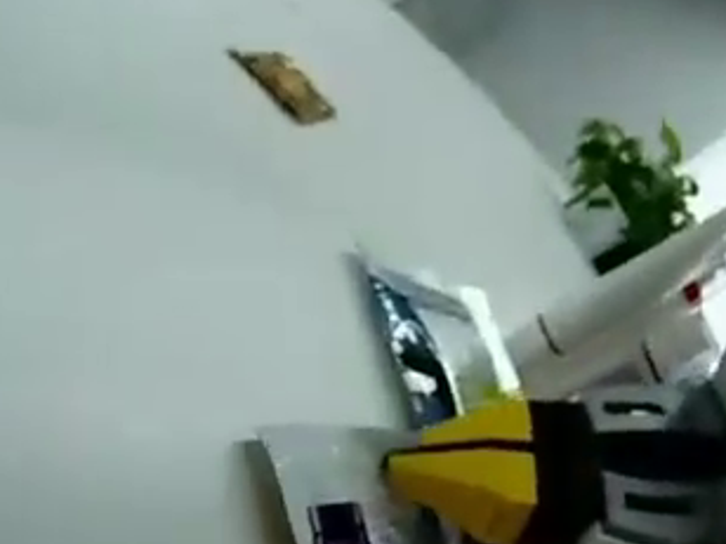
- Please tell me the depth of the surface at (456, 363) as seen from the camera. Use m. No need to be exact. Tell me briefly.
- About 0.23 m.
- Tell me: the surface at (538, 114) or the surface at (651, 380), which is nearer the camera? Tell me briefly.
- The surface at (651, 380).
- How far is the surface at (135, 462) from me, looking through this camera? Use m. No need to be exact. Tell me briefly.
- 0.10 m, roughly.
